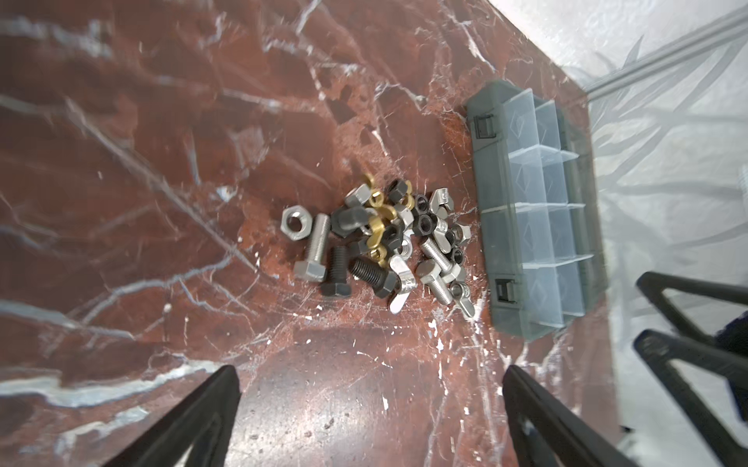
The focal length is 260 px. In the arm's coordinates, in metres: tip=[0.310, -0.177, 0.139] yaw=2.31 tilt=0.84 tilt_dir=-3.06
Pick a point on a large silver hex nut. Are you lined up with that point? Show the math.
Large silver hex nut: pixel (292, 213)
Going straight down, the gripper lands at: (277, 328)
Gap right in the image ≈ 0.003 m
Gap up in the image ≈ 0.082 m
Image right, in the arm's axes = (cos(yaw), sin(yaw)) = (cos(2.31), sin(2.31)) = (-0.674, 0.739)
Image up, in the arm's axes = (-sin(yaw), cos(yaw)) = (-0.739, -0.674)
Move = gap right · image right + gap up · image up = 0.003 · (-0.674, 0.739) + 0.082 · (-0.739, -0.674) = (-0.063, -0.053) m
Goal = tip + move = (0.310, -0.177) + (-0.063, -0.053) = (0.247, -0.230) m
Distance to move = √((-0.063)² + (-0.053)²) = 0.082 m
Lined up (within 0.02 m)? 0.082 ≥ 0.02, so no
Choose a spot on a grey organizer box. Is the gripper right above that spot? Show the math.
Grey organizer box: pixel (531, 248)
Going straight down, the gripper lands at: (277, 328)
Gap right in the image ≈ 0.319 m
Gap up in the image ≈ 0.071 m
Image right, in the arm's axes = (cos(yaw), sin(yaw)) = (cos(2.31), sin(2.31)) = (-0.674, 0.739)
Image up, in the arm's axes = (-sin(yaw), cos(yaw)) = (-0.739, -0.674)
Move = gap right · image right + gap up · image up = 0.319 · (-0.674, 0.739) + 0.071 · (-0.739, -0.674) = (-0.267, 0.188) m
Goal = tip + move = (0.310, -0.177) + (-0.267, 0.188) = (0.043, 0.011) m
Distance to move = √((-0.267)² + 0.188²) = 0.327 m
Lined up (within 0.02 m)? 0.327 ≥ 0.02, so no
